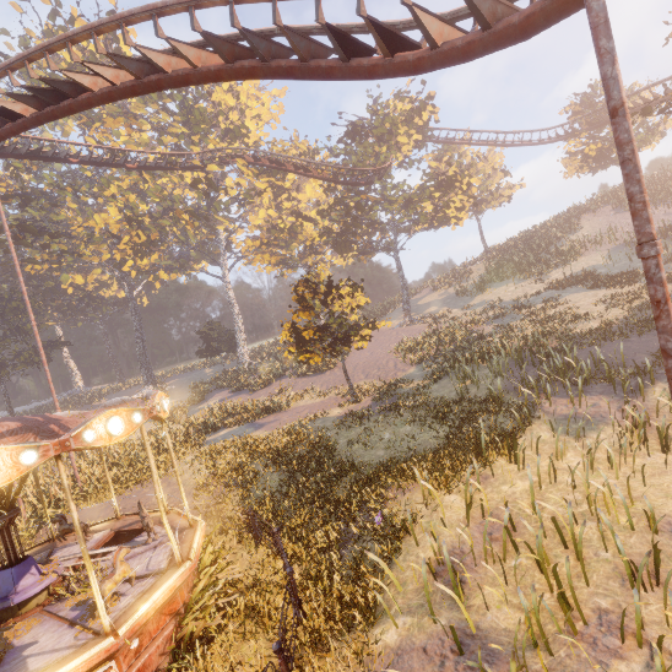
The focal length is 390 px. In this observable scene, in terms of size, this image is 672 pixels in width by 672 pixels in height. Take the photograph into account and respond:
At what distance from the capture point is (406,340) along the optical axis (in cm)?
2876

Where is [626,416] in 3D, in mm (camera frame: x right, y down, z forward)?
(8447, 2351, 11341)

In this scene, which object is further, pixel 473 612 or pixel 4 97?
pixel 4 97

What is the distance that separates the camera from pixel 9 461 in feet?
20.2

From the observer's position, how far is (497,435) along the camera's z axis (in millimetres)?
13304

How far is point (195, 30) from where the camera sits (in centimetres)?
735

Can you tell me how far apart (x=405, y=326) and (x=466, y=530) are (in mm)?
29322

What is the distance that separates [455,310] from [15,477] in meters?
33.1

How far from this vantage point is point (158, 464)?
1787cm

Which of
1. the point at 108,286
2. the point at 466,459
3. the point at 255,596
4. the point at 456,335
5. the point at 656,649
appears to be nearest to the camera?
the point at 656,649

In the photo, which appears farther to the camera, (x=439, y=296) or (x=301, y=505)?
(x=439, y=296)

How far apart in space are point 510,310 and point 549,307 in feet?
10.1

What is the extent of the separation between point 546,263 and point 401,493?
1224 inches

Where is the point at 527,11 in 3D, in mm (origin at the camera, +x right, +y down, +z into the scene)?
(2536, -4271, 5239)

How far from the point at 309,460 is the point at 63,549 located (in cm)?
804

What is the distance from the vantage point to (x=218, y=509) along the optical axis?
42.5 ft

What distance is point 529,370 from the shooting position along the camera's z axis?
16.9 meters

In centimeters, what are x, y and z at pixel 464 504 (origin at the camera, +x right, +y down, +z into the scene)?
(316, 416, 957)

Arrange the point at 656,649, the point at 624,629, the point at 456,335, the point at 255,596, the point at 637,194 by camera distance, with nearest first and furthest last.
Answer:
the point at 637,194, the point at 656,649, the point at 624,629, the point at 255,596, the point at 456,335

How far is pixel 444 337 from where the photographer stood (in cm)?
2617

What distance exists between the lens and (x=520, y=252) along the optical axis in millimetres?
43705

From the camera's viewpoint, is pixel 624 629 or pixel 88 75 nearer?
pixel 624 629

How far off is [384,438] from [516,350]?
869 cm
